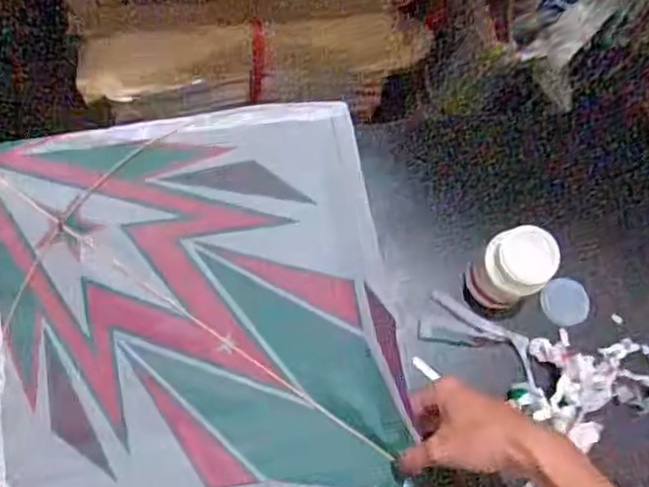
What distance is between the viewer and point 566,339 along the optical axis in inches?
26.23

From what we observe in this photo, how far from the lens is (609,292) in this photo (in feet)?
2.596

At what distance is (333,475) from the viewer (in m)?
0.582

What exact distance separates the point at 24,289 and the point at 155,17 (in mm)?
388

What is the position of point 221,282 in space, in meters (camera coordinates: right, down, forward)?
(-0.089, 0.033, 0.597)

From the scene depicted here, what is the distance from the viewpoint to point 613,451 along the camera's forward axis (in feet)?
2.123

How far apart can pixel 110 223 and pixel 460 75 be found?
46.1 cm

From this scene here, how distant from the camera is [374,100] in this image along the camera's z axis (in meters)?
0.897

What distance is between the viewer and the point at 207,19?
819mm

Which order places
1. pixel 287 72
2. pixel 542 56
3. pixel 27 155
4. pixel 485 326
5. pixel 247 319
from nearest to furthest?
1. pixel 27 155
2. pixel 247 319
3. pixel 485 326
4. pixel 542 56
5. pixel 287 72

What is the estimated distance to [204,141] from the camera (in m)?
0.590

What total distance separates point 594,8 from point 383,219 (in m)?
0.347

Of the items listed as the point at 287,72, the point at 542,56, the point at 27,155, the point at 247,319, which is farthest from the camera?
the point at 287,72

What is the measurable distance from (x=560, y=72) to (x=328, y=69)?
267mm

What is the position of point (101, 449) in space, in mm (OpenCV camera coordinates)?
(-184, 169, 556)

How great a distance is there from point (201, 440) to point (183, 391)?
0.143ft

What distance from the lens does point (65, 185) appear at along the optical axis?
55.2 cm

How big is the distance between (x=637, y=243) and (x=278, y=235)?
402mm

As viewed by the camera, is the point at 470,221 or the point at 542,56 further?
the point at 470,221

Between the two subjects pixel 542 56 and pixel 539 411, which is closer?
pixel 539 411

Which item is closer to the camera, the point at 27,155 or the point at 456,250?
the point at 27,155

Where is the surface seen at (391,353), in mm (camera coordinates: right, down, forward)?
(55, 92, 592)

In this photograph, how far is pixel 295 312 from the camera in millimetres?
604
